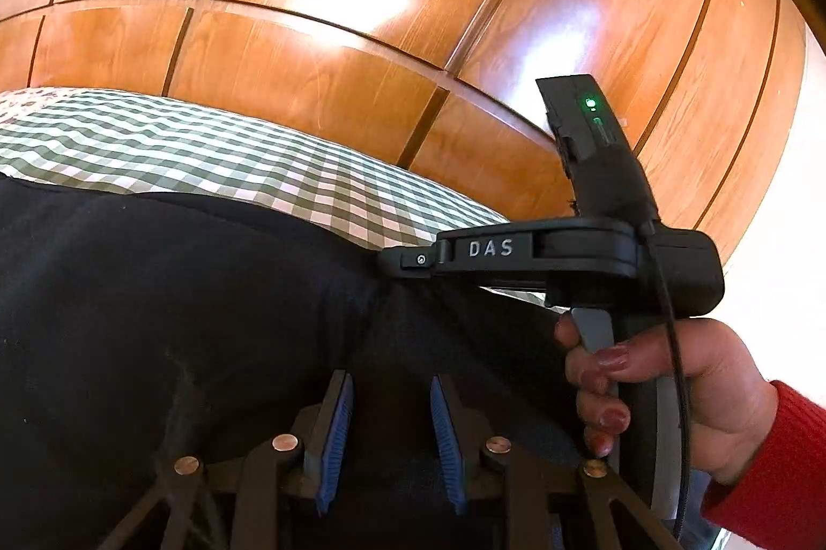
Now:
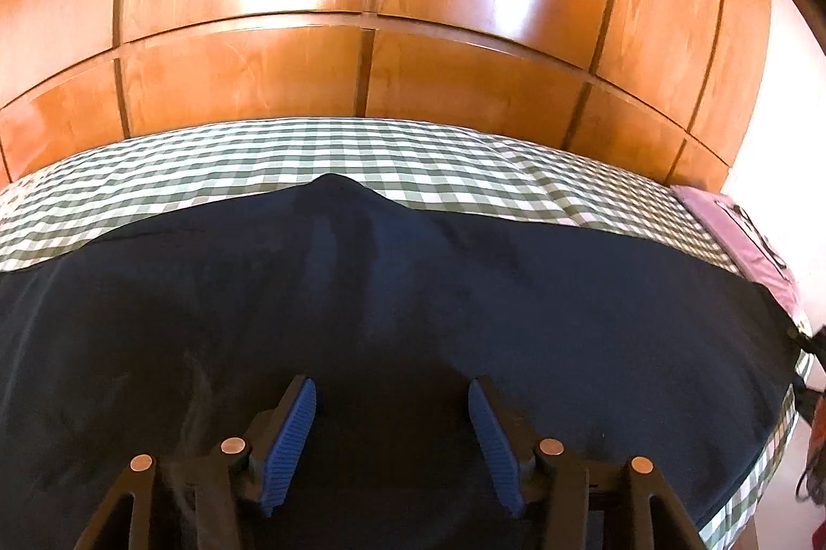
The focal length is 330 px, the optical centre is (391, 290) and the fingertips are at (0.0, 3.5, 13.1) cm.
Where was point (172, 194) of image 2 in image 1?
[228, 177]
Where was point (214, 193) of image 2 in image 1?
[279, 196]
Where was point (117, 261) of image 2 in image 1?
[170, 228]
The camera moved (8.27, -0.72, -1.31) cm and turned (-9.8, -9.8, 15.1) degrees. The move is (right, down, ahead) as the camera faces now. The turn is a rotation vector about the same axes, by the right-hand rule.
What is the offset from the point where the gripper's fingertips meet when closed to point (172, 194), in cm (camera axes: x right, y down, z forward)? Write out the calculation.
Match in image 1: (228, 177)
Lens distortion: too large to triangulate
Estimated depth ≈ 23.2 cm
Right of the camera ≈ -19.0 cm
Down from the camera ≈ -8.4 cm
Offset = (right, down, depth) - fingertips = (-19.0, -8.4, 23.2) - (0.0, 3.5, 13.1) = (-19.0, -11.9, 10.1) cm
Would closing now pinch that exact spot? no
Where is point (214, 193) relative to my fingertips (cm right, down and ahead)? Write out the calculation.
Match in image 1: (279, 196)
Lens distortion: too large to triangulate
Estimated depth ≈ 23.6 cm
Right of the camera ≈ -14.7 cm
Down from the camera ≈ -8.0 cm
Offset = (right, down, depth) - fingertips = (-14.7, -8.0, 23.6) - (0.0, 3.5, 13.1) = (-14.7, -11.5, 10.5) cm
Would closing now pinch that exact spot? no
